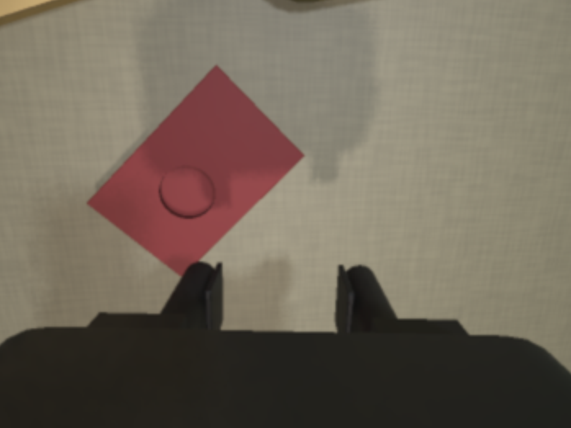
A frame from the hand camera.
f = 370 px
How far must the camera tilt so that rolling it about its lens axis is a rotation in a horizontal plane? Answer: Approximately 20°
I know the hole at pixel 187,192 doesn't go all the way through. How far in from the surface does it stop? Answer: Approximately 0.5 centimetres
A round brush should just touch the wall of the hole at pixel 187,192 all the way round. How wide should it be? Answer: Approximately 2.7 centimetres
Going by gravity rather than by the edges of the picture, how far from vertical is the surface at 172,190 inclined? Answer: Approximately 90°
